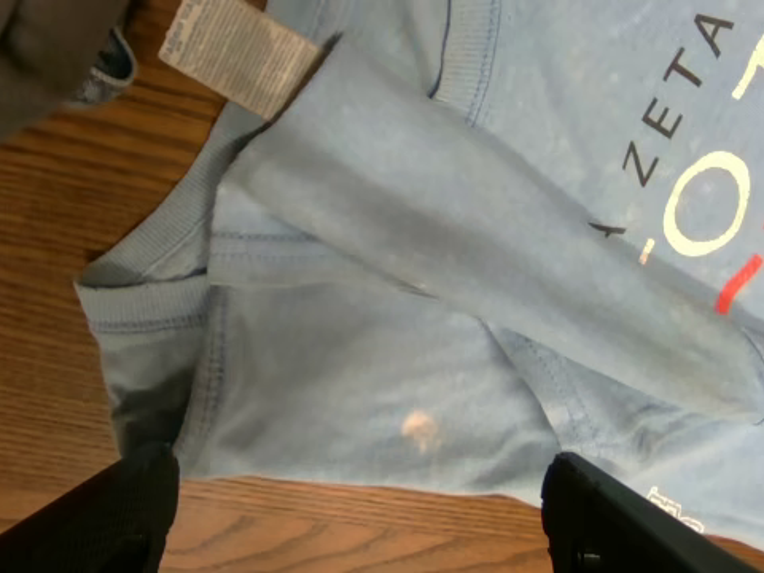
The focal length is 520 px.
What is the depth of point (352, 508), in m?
0.22
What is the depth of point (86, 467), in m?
0.20
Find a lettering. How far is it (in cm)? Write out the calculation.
Pixel: (721, 159)
Opposite edges: (687, 255), (728, 153)
Apparent size = sqrt((728 - 687)^2 + (255 - 153)^2) = 110 px
True size: about 3.9 cm
Distance from the camera = focal length * true size / apparent size = 520 * 3.9 / 110 = 18.4 cm
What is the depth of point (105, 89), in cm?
13.3
